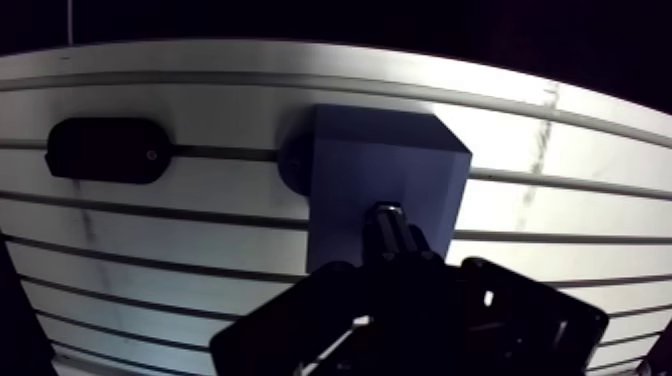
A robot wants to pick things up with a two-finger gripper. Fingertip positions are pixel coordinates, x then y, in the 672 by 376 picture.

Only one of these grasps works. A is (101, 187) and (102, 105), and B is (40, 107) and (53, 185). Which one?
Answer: A

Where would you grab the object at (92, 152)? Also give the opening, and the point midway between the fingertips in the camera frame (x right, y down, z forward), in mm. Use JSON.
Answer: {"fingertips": [[101, 104], [112, 190]], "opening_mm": 65, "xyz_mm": [-152, -30, 240]}

